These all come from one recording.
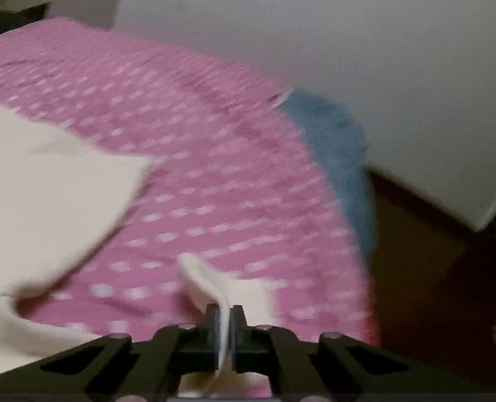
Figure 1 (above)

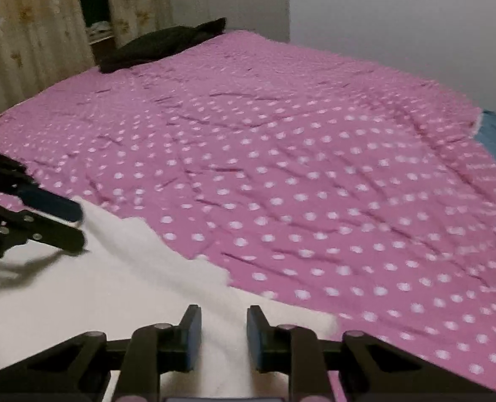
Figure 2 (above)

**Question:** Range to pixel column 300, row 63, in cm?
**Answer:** 92

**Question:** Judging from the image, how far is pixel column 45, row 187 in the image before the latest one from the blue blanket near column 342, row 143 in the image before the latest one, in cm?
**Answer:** 72

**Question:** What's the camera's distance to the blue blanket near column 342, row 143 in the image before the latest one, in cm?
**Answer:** 80

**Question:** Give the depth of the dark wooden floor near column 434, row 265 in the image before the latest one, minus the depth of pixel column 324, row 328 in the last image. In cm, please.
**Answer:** 158

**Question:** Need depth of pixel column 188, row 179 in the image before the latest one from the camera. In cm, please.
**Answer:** 30

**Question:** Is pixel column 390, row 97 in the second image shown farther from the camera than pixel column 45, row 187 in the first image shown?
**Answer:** yes

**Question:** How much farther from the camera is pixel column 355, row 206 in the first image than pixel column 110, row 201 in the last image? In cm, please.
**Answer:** 24

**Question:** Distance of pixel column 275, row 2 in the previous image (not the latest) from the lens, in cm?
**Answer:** 169

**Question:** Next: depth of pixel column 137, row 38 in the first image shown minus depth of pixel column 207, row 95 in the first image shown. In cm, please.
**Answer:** 44

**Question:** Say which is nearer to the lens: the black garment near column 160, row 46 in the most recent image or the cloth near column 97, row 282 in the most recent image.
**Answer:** cloth

